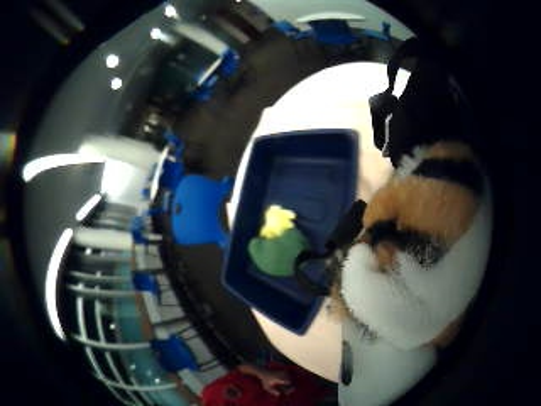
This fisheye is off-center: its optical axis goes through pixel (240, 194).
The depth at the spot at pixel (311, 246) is 25.9 centimetres.
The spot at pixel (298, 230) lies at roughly 27.3 centimetres from the camera.
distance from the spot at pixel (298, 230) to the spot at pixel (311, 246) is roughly 4.8 centimetres
